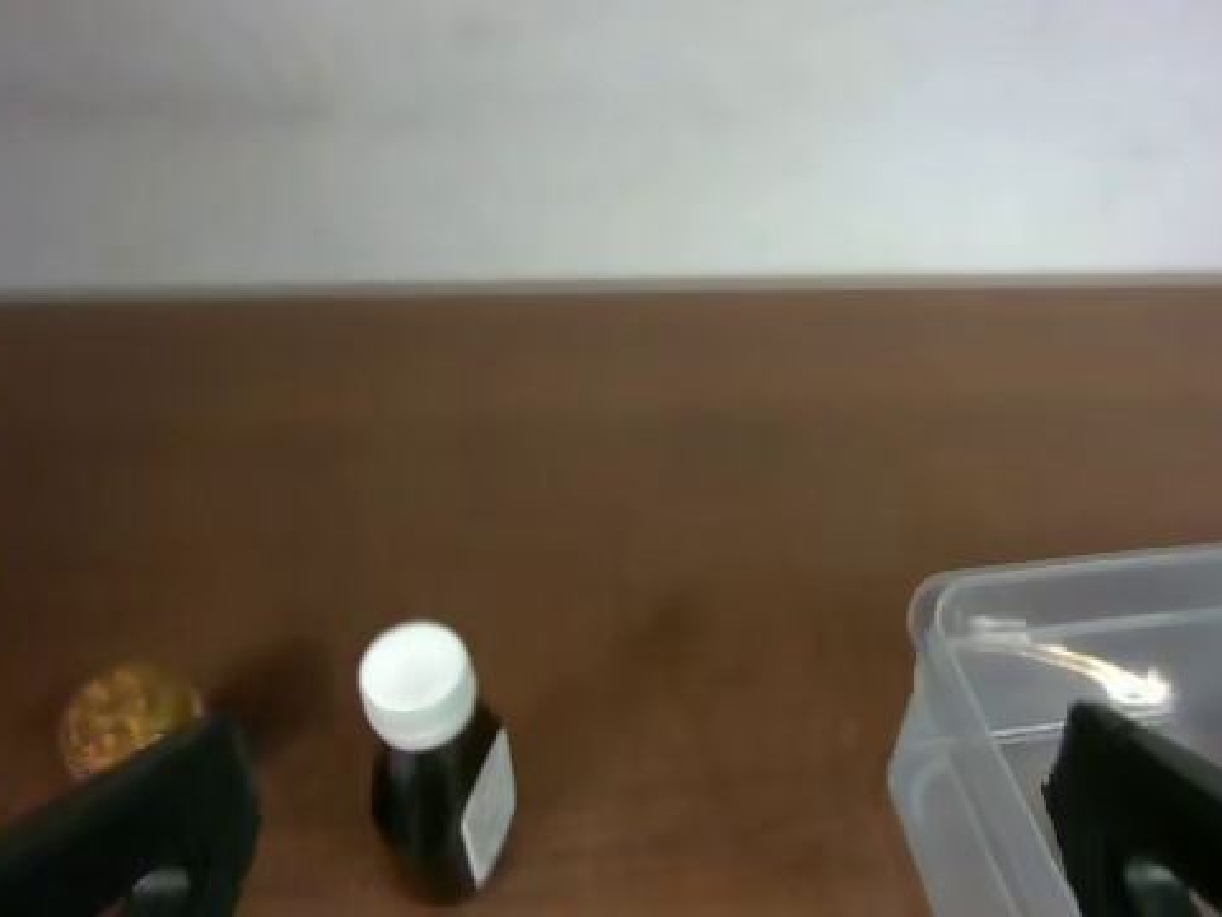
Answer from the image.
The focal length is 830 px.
Operator: Do you know how wide the white cap @ <418, 686> is in centimetres? Roughly is fine.
Robot: Just about 3 cm.
Operator: Seen from the camera, which is farther off, the small gold-lidded jar @ <136, 701> or the small dark bottle @ <441, 775>?
Robot: It would be the small gold-lidded jar.
